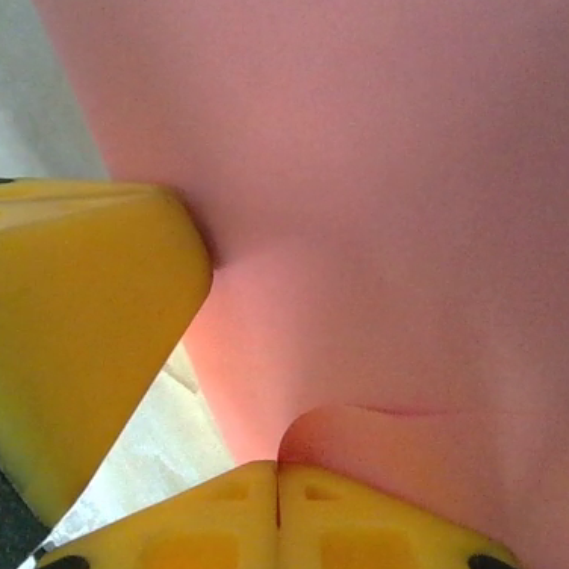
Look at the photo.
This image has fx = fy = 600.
If I want the jaws centered on the pink sheet seen at (x=450, y=126) vertically in the wrist view, how far up or down do I go in mm? No need to be exact.

Up: 62 millimetres.

What's the distance to the pink sheet seen at (x=450, y=126) from the camera position in mm? No need to be exact.

Around 49 millimetres.

Gripper needs to go left or right to reach the pink sheet seen at (x=450, y=126)?

Right.

